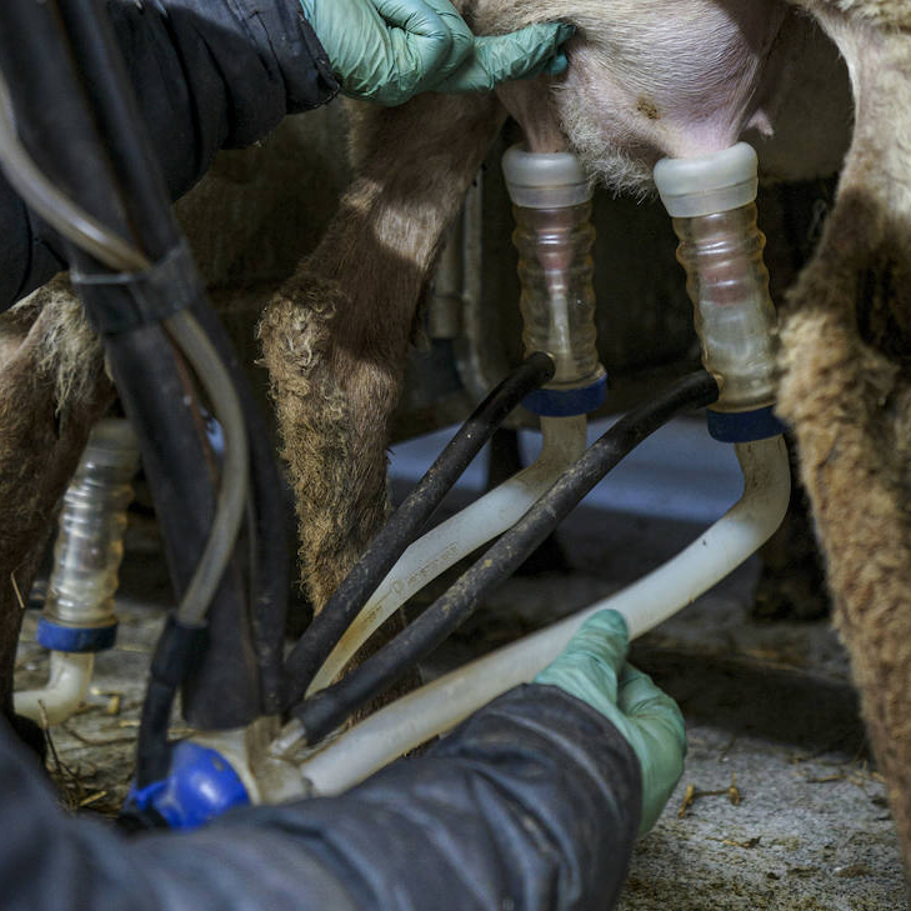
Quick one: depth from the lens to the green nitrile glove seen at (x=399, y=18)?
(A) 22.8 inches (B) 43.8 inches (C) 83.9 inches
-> (B)
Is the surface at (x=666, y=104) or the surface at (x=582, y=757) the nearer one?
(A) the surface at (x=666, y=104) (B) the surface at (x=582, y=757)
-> (B)
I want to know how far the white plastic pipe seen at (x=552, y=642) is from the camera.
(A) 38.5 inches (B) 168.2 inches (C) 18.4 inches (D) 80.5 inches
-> (A)
